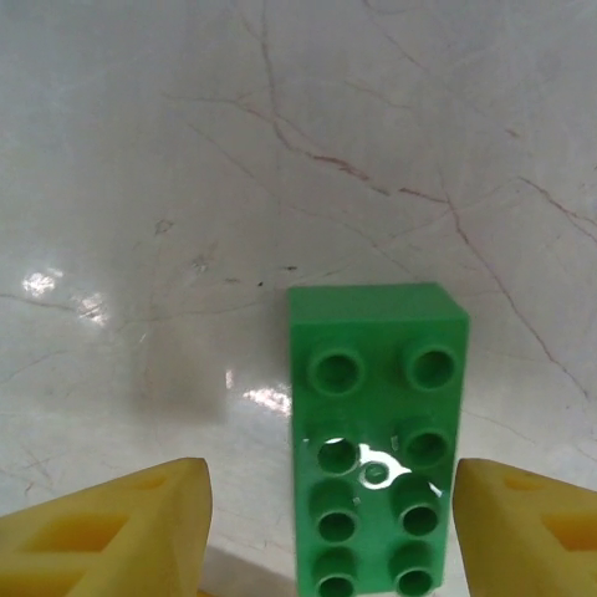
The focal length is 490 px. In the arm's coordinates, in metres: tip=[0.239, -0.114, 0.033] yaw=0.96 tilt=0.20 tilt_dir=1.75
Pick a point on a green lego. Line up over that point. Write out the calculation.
Green lego: pixel (373, 435)
Where the gripper would land: (332, 484)
Error right in the picture ~ 0.007 m
Error up in the picture ~ 0.013 m
Picture right, in the arm's axes = (cos(yaw), sin(yaw)) = (cos(0.96), sin(0.96)) = (0.574, 0.819)
Picture up, in the arm's axes = (-sin(yaw), cos(yaw)) = (-0.819, 0.574)
Move = error right * picture right + error up * picture up = 0.007 * (0.574, 0.819) + 0.013 * (-0.819, 0.574) = (-0.007, 0.013) m
Goal = tip + move = (0.239, -0.114) + (-0.007, 0.013) = (0.232, -0.101) m
Distance to move = sqrt((-0.007)**2 + 0.013**2) = 0.015 m
Lined up to begin with (within 0.02 m)? 0.015 < 0.02, so yes
